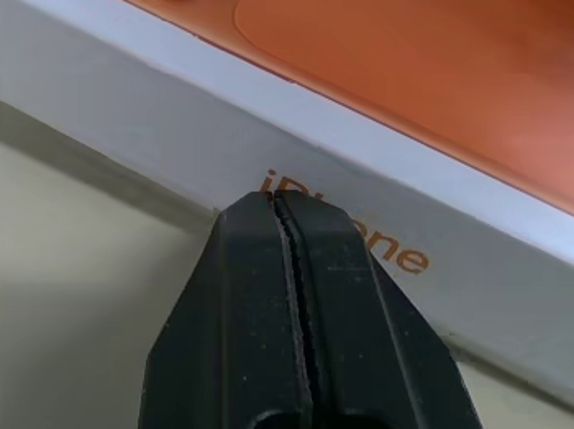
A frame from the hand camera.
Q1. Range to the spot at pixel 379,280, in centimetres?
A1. It's 7.3cm away.

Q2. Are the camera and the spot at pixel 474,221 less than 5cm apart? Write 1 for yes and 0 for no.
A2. 0

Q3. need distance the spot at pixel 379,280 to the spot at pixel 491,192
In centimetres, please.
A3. Approximately 3.1cm.

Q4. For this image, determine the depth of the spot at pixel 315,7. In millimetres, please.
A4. 112mm from the camera.

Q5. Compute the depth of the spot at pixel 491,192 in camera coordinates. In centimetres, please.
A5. 9.5cm.

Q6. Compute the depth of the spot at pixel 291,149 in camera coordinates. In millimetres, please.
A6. 93mm or so.

